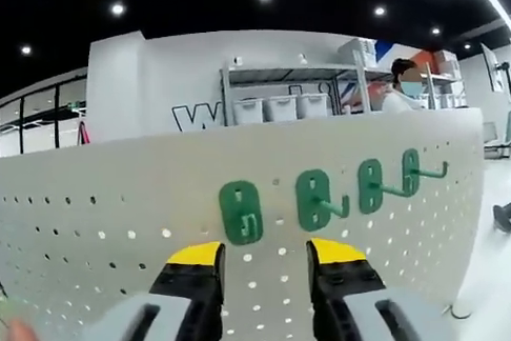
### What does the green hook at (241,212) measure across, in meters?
That'd be about 0.026 m.

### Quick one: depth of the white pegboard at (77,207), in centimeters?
I'd estimate 11.3 cm.

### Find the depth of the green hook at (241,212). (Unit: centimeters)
About 13.8 cm from the camera.

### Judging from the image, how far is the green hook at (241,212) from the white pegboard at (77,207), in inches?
Looks like 4.8 in.

